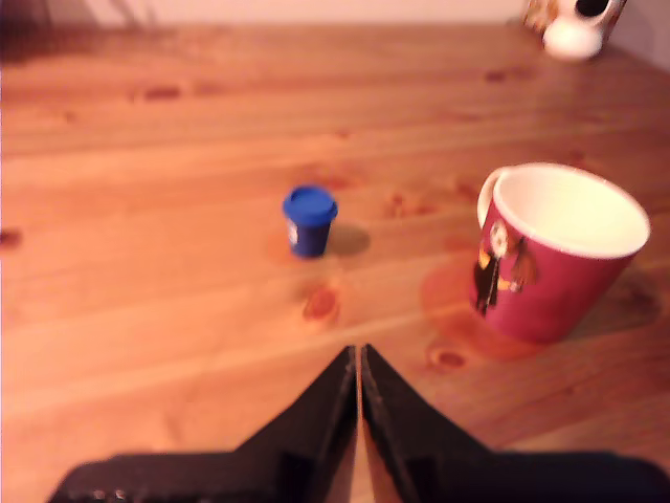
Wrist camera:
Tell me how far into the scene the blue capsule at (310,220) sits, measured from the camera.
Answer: 30.2 cm
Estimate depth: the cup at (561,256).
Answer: 23.9 cm
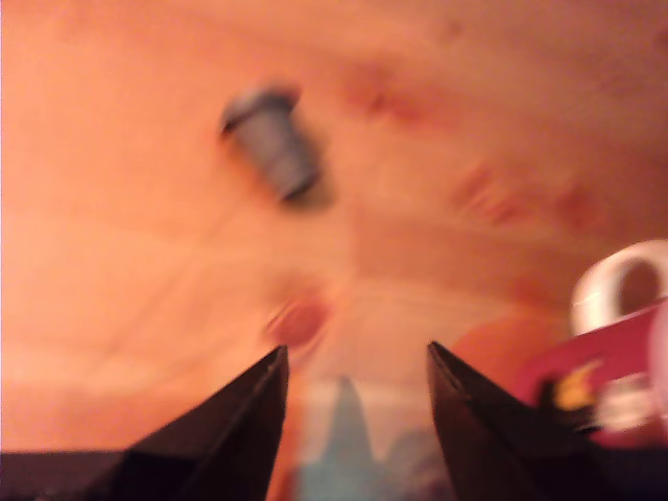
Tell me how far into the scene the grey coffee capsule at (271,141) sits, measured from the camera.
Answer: 19.4 cm
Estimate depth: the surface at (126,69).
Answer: 22.0 cm
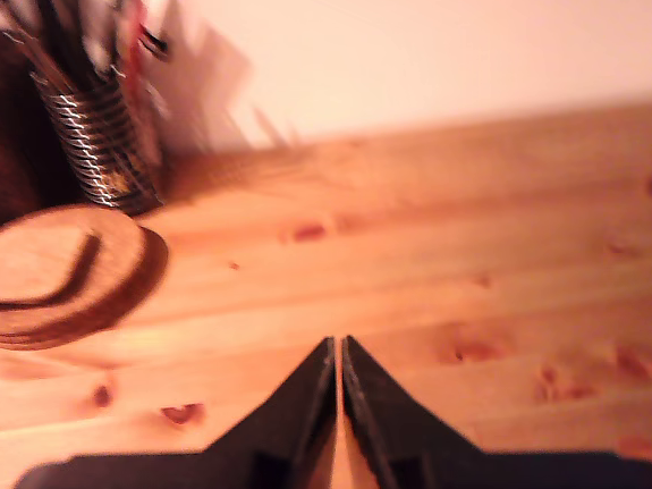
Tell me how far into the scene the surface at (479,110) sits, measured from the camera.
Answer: 72.5 cm
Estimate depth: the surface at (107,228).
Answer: 53.3 cm
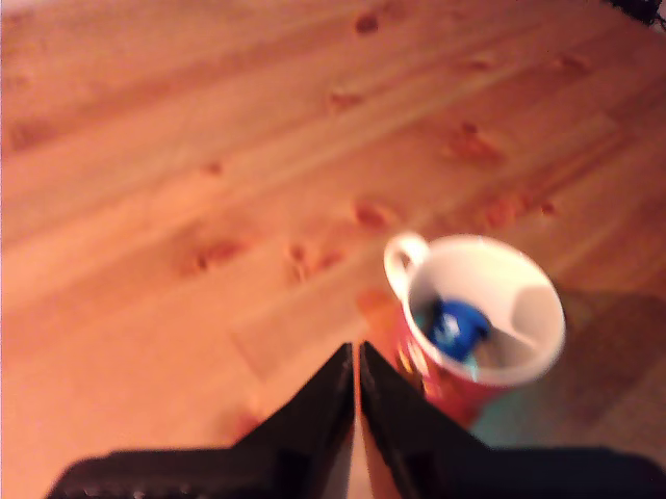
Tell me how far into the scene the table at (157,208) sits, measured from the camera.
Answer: 36.5 cm
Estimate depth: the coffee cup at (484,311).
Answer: 29.2 cm
